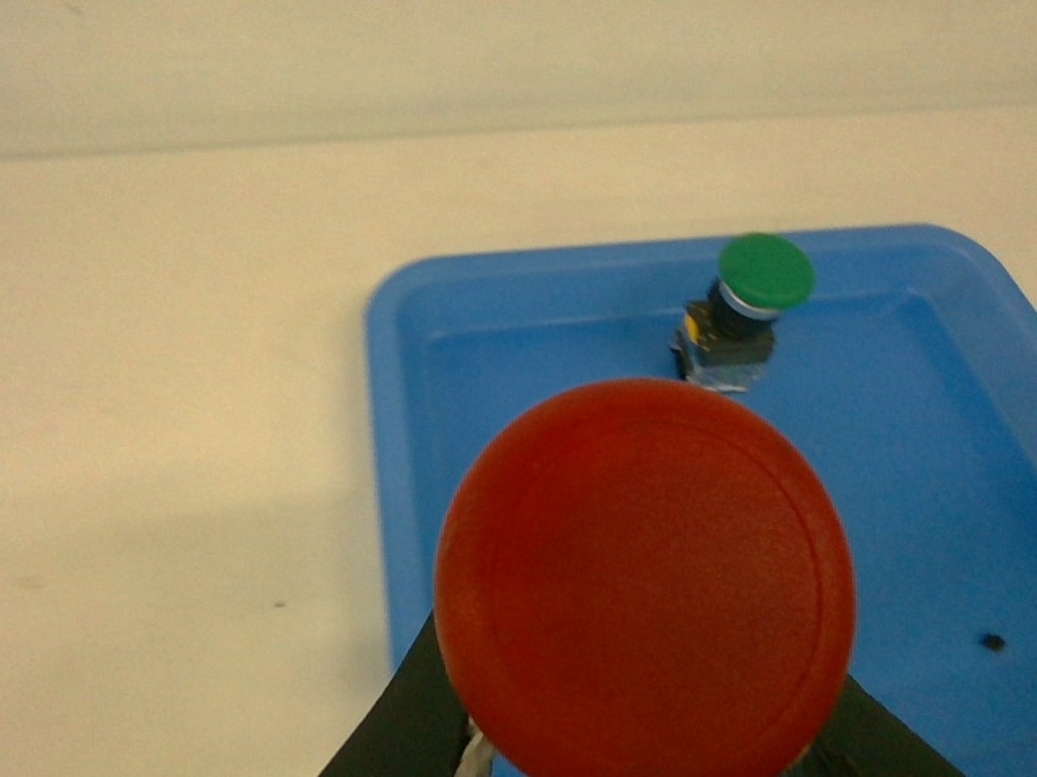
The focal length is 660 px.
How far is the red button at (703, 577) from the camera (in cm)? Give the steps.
Actual size ≈ 3.8 cm
Opposite edges: (436, 577), (851, 577)
Apparent size = 851 - 436 = 415 px
Distance from the camera = focal length * actual size / apparent size = 660 * 3.8 / 415 = 6.0 cm
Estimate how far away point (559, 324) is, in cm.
32.8
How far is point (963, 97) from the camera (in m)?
0.487
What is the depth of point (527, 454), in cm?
6.1
